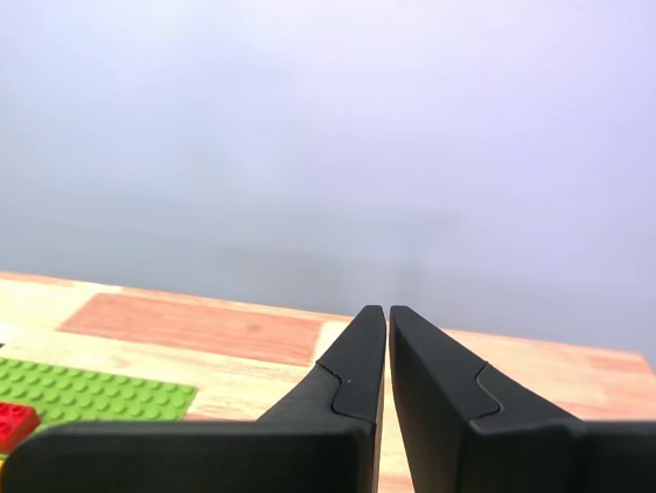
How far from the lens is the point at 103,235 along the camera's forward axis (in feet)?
3.960

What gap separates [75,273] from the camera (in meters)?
1.285

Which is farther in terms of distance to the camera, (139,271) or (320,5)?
(139,271)

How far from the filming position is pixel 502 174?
0.946m

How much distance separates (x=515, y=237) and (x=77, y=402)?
2.887 ft

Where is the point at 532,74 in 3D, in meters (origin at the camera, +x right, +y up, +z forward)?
(0.387, 0.326, 0.846)

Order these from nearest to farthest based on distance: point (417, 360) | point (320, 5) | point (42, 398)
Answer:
point (417, 360) < point (42, 398) < point (320, 5)

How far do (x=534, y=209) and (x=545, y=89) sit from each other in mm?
250

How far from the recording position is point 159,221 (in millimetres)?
1159

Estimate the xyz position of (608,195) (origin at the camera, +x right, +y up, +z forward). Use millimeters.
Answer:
(581, 105, 920)

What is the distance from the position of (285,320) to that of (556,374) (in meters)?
0.298

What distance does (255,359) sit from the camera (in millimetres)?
481

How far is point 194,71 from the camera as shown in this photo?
968 millimetres

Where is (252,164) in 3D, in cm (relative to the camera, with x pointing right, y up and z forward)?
(-16.8, 18.5, 104.3)

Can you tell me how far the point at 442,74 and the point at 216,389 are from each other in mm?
720

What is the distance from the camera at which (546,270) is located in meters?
1.026

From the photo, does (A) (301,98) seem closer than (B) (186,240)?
Yes

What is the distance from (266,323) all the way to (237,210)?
0.616 meters

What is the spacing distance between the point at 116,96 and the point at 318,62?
0.458 metres

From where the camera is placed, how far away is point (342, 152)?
39.05 inches

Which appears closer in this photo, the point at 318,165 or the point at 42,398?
the point at 42,398

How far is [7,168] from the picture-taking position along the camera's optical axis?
115.5 centimetres

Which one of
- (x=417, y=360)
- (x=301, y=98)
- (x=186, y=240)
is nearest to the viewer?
(x=417, y=360)
